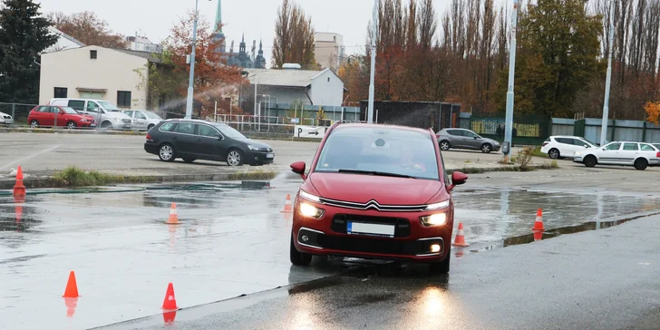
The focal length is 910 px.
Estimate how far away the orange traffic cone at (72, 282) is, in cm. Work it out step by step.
Edges: (70, 270), (70, 298)
Actual size ≈ 23.9 cm
Size in the image = 298 - 270 = 28 px
Depth = focal length * actual size / size in the image = 910 * 23.9 / 28 = 776.8 cm
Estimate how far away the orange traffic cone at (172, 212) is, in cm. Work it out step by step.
Edges: (174, 202), (169, 224)
Actual size ≈ 33.5 cm
Size in the image = sqrt((174 - 169)^2 + (224 - 202)^2) = 23 px
Depth = focal length * actual size / size in the image = 910 * 33.5 / 23 = 1325.4 cm
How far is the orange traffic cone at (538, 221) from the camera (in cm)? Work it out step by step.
Edges: (537, 209), (540, 231)
Actual size ≈ 37.3 cm
Size in the image = sqrt((540 - 537)^2 + (231 - 209)^2) = 22 px
Depth = focal length * actual size / size in the image = 910 * 37.3 / 22 = 1542.9 cm
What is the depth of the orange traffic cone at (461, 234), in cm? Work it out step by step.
Edges: (459, 222), (464, 247)
Actual size ≈ 35.1 cm
Size in the image = sqrt((464 - 459)^2 + (247 - 222)^2) = 25 px
Depth = focal length * actual size / size in the image = 910 * 35.1 / 25 = 1277.6 cm
